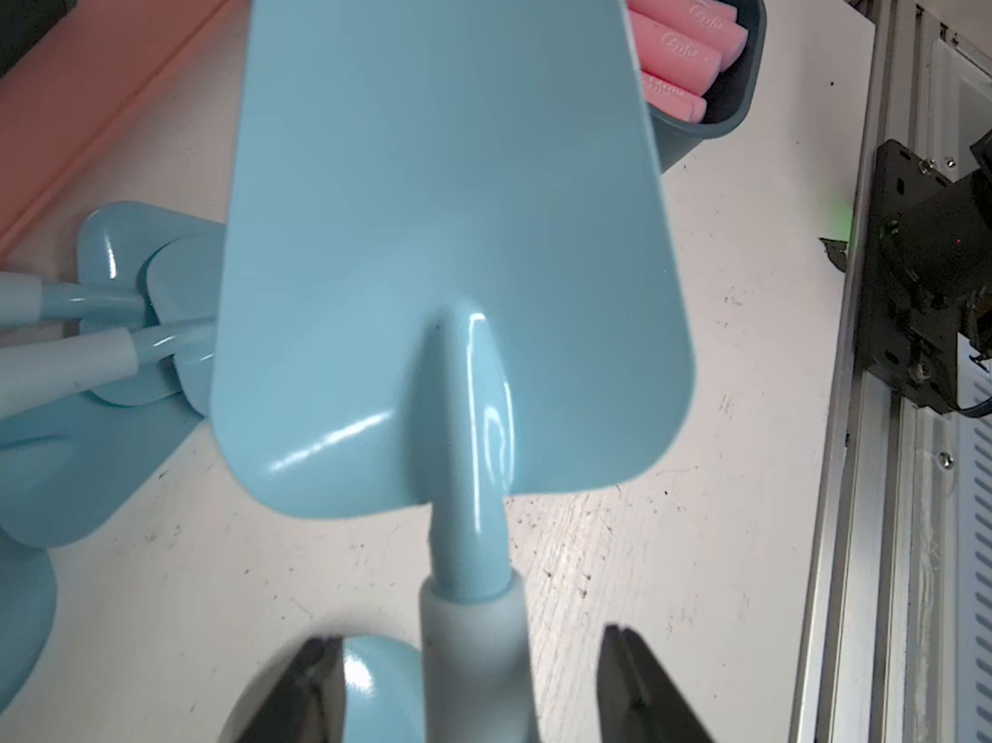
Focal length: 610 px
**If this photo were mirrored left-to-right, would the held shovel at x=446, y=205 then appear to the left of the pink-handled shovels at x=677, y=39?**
no

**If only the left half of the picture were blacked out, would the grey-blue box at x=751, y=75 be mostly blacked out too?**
no

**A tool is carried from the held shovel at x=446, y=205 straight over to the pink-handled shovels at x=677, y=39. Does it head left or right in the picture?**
right

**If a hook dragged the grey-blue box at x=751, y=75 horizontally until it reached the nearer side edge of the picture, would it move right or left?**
right

